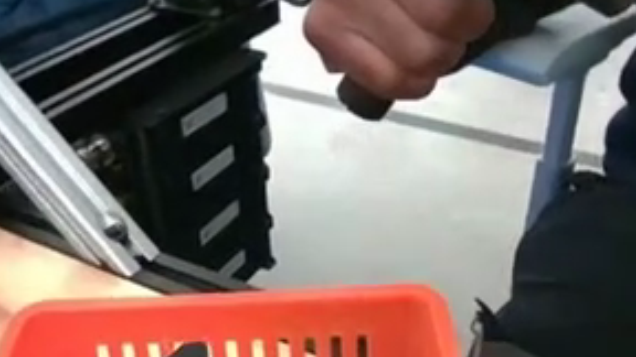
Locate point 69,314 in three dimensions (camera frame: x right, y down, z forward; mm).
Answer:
(-63, 34, 177)

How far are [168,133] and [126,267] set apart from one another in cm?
15.4

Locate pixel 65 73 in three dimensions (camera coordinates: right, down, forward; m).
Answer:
(-0.150, -0.061, 0.425)

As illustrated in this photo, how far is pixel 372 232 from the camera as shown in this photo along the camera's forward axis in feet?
4.41

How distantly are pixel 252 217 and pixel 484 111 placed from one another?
4.253 ft

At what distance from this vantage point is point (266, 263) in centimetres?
57.1

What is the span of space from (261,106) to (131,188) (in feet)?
0.45

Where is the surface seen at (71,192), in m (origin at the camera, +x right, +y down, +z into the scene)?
(-0.099, 0.006, 0.286)

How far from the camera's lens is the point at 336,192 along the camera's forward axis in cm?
145.6

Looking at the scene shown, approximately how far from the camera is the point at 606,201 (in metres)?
0.63

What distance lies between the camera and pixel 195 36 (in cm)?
46.4

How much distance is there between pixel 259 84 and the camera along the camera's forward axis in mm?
513

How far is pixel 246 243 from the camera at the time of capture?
1.768ft

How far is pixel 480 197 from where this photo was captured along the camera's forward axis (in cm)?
143.5

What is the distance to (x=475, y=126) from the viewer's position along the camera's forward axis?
1679 millimetres

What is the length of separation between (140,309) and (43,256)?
13.3 cm
